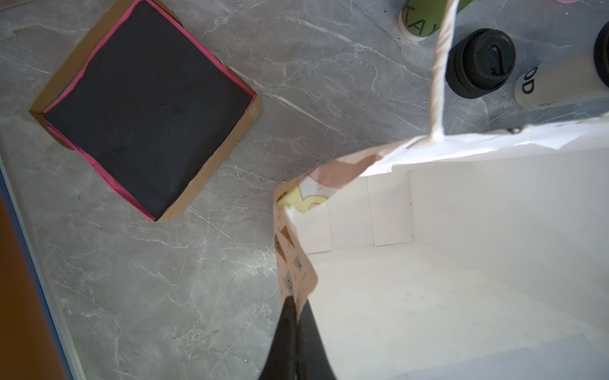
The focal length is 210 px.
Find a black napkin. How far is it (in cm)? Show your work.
Position in the image: (148, 109)
Opposite edges: (100, 163), (201, 51)
Size in the image = sqrt((201 - 100)^2 + (163 - 51)^2) = 151 px
Real size: about 19.3 cm
Depth = focal length * real size / size in the image = 210 * 19.3 / 151 = 26.8 cm
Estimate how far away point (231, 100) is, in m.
0.29
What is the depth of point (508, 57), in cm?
31.8
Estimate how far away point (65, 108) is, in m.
0.28
